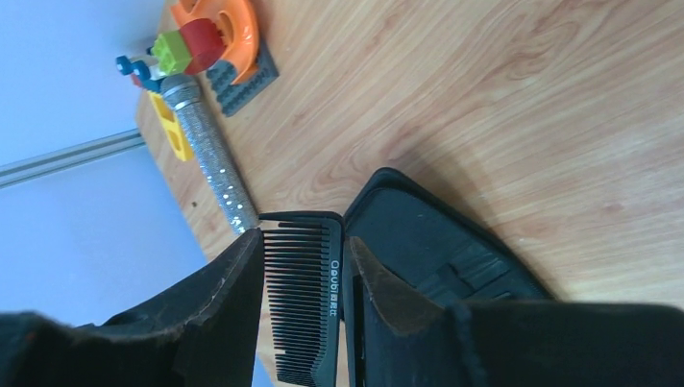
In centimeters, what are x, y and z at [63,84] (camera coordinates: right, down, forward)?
(-41.5, -16.4, 58.8)

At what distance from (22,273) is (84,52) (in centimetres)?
41.6

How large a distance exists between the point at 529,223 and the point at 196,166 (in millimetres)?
526

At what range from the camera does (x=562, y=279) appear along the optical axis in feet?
0.94

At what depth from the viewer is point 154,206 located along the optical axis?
844mm

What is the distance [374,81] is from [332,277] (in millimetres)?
221

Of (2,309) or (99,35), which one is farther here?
(2,309)

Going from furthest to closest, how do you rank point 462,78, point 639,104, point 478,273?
point 478,273 → point 462,78 → point 639,104

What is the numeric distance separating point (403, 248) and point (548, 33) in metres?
0.19

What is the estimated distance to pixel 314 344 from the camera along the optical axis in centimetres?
17.4

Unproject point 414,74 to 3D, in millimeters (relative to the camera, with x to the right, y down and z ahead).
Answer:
(53, -88, 307)

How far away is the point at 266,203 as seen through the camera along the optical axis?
54.0 centimetres

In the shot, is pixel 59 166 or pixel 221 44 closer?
pixel 221 44

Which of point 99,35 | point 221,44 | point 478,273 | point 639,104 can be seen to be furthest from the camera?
point 99,35

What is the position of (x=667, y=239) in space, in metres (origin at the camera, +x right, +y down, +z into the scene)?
(0.177, 0.025, 0.233)

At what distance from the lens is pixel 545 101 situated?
0.25 meters

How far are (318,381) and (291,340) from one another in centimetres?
2.7

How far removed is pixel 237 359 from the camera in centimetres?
10.3

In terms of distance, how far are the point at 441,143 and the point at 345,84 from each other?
103mm

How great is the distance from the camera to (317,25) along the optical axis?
1.175ft

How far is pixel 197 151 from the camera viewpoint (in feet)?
1.76

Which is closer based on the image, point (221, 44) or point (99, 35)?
point (221, 44)

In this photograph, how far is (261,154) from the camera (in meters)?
0.50
